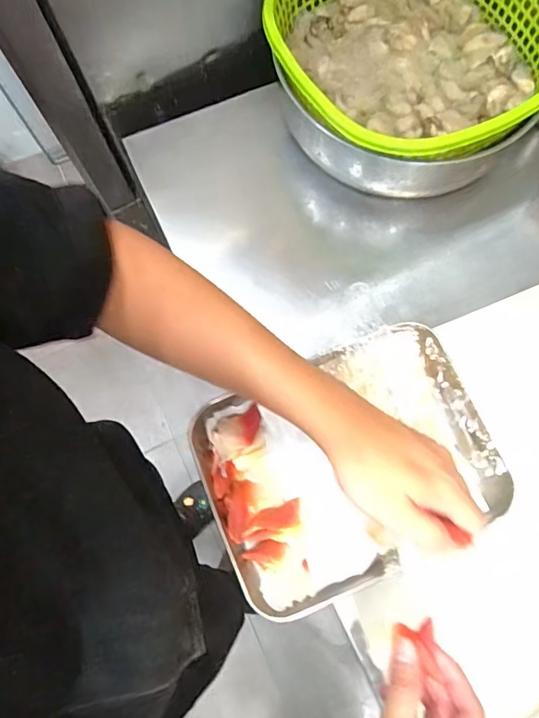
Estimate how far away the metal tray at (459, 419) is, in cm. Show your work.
Edges: (218, 528), (474, 405)
Real size ≈ 26.6 cm
Size in pixels = √((474 - 218)² + (528 - 405)²) = 284 px
Focal length ≈ 460 px
Distance = focal length × real size / size in pixels = 460 × 26.6 / 284 = 43.1 cm
